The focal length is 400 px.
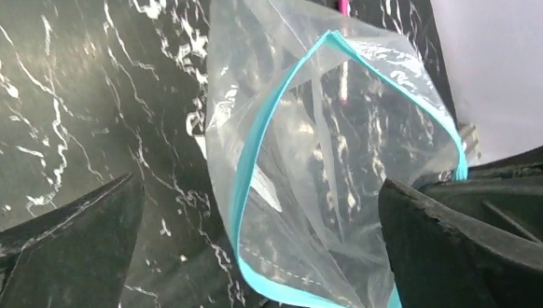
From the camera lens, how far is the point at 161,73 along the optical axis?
0.36 meters

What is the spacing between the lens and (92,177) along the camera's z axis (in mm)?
317

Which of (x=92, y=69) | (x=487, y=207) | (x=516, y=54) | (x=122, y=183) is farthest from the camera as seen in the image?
(x=516, y=54)

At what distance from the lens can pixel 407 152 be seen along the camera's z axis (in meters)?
0.23

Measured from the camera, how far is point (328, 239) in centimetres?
23.0

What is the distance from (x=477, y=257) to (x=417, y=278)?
35 mm

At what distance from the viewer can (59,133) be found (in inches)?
11.80

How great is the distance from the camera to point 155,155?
353mm

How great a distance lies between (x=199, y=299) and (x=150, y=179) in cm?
12.5

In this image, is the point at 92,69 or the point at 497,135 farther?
the point at 497,135

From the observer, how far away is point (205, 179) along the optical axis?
0.39m

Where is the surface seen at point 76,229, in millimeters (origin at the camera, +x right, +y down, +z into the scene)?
(-48, 18, 98)

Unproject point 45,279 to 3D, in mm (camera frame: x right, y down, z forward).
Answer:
(-48, 26, 85)

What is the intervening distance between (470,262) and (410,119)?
144mm

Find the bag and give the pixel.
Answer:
(325,140)

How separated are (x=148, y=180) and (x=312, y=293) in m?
0.19

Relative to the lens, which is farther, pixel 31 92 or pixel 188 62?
pixel 188 62

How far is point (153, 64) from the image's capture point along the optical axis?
350 millimetres
